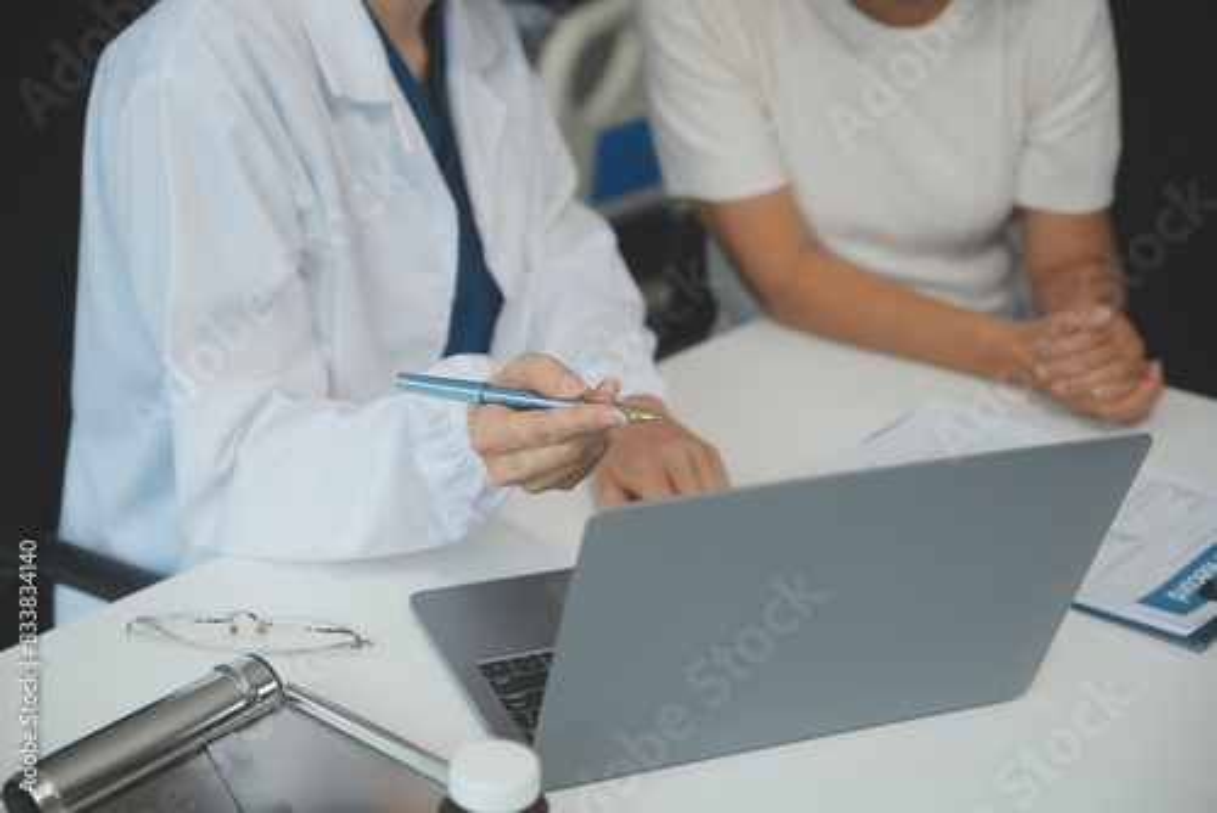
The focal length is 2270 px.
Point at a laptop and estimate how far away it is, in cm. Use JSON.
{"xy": [784, 609], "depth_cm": 106.1}
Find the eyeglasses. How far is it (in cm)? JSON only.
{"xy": [249, 634], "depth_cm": 119.6}
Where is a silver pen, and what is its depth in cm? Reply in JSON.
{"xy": [500, 395], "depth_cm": 114.8}
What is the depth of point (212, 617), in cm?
121.0
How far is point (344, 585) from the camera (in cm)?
125.3
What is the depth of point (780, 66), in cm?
169.6
